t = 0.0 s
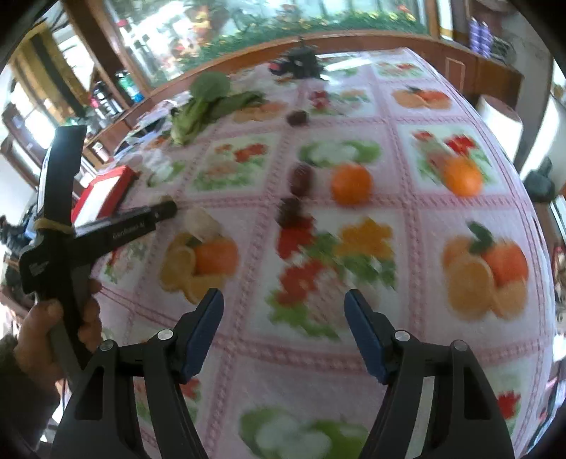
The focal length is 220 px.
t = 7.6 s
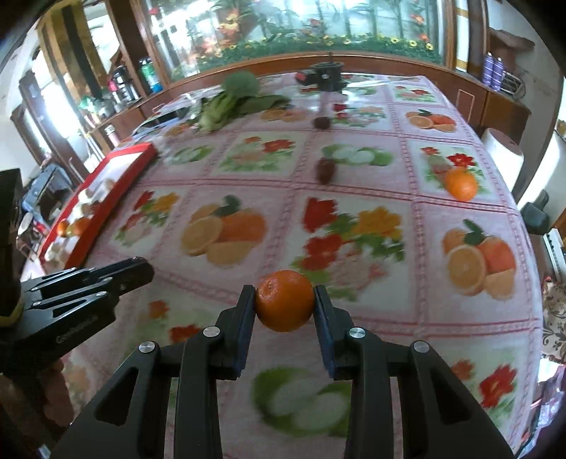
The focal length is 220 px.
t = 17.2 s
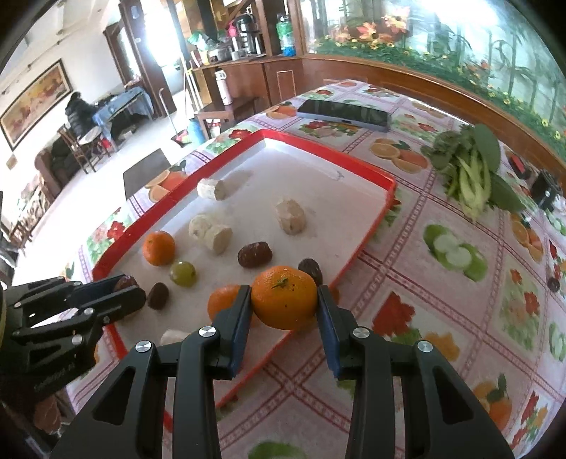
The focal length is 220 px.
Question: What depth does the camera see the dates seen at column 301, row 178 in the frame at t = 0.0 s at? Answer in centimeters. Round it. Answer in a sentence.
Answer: The camera is 17 cm from the dates seen at column 301, row 178 in the frame at t = 0.0 s.

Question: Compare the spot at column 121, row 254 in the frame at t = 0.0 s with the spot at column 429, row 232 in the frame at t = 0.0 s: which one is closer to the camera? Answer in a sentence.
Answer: The spot at column 429, row 232 in the frame at t = 0.0 s is the nearer one.

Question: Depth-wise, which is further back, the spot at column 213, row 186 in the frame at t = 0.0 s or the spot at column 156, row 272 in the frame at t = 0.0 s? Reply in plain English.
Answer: the spot at column 213, row 186 in the frame at t = 0.0 s

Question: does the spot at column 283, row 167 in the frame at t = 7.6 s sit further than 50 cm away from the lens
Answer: no

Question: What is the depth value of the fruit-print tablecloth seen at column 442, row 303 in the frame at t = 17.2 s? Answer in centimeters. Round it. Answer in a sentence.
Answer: The depth is 14 cm.

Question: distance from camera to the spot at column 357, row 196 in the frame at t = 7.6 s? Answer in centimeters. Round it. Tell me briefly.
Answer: Around 19 cm.

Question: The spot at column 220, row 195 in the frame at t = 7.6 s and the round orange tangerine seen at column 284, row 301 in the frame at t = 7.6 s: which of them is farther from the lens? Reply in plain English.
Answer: The spot at column 220, row 195 in the frame at t = 7.6 s, by depth.

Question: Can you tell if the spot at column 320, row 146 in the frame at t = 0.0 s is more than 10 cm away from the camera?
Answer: yes

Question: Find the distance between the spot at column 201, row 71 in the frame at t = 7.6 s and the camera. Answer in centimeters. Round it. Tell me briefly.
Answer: Maybe 102 cm.

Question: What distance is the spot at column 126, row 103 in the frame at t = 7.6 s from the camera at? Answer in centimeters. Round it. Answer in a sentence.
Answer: I'd estimate 118 cm.

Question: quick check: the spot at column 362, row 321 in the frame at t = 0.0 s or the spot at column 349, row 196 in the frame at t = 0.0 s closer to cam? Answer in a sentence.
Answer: The spot at column 362, row 321 in the frame at t = 0.0 s is closer.

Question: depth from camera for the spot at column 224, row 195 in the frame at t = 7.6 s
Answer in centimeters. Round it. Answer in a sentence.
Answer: Its depth is about 23 cm.

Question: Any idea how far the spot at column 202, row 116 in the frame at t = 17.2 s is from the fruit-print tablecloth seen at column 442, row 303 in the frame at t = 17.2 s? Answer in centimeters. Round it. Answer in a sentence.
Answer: The distance is about 157 cm.

